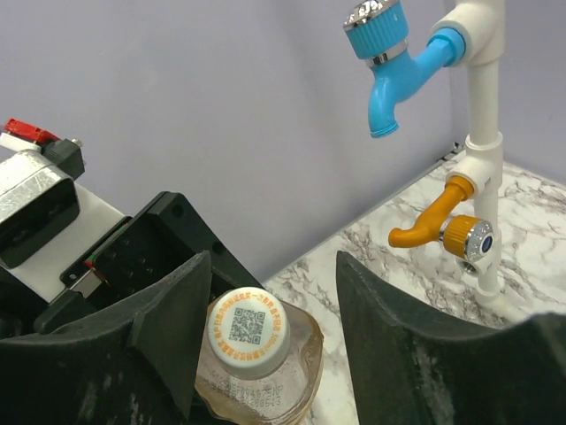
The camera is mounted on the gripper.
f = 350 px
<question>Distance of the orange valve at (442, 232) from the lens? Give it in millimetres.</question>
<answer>314 millimetres</answer>
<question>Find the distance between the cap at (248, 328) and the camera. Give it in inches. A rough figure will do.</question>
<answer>5 inches</answer>
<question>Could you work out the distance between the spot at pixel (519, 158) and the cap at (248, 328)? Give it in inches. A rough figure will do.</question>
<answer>31 inches</answer>
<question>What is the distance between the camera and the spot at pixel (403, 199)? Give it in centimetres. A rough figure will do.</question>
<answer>77 centimetres</answer>
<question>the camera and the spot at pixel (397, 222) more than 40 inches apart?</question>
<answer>no</answer>
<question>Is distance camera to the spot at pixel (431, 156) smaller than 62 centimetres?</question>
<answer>no</answer>
